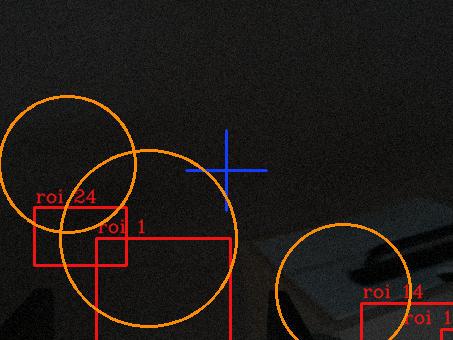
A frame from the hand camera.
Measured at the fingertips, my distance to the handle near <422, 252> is 39.9 cm.
